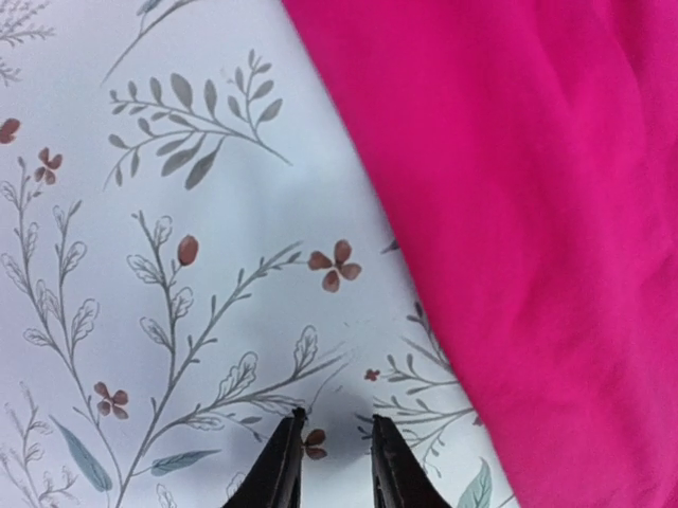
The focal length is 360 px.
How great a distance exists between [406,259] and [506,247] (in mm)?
27

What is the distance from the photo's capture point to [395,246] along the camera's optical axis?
9.0 centimetres

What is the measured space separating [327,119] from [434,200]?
33mm

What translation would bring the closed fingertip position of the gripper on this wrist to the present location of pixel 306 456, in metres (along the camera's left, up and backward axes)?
(0.009, -0.010, -0.002)

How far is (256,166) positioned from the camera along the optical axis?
87 mm

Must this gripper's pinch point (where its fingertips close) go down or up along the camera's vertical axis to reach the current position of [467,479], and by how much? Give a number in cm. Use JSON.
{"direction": "down", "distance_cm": 2.6}

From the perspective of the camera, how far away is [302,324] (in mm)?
92

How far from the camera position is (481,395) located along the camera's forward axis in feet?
0.308

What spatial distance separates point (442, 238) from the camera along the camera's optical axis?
0.086 m

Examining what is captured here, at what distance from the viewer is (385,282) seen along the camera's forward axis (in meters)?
0.091

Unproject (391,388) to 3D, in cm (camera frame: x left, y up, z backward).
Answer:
(-1.5, -3.9, -9.4)

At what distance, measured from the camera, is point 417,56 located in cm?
8.1

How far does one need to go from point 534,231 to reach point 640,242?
0.150 ft

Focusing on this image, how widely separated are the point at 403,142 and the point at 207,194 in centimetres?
5.1

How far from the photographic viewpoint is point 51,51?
0.080m

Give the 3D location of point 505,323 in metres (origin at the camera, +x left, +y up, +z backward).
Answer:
(-0.046, -0.020, -0.089)

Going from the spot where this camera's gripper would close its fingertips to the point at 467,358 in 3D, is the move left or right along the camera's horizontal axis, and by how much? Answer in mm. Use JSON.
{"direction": "right", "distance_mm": 36}

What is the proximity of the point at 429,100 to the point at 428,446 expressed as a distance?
3.88 inches

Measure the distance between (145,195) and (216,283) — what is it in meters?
0.031

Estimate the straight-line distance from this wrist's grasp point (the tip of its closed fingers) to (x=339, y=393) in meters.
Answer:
0.012

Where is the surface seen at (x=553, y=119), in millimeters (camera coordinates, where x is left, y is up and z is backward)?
(-59, 35, -82)

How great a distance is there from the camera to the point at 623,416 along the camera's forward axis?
0.089 meters
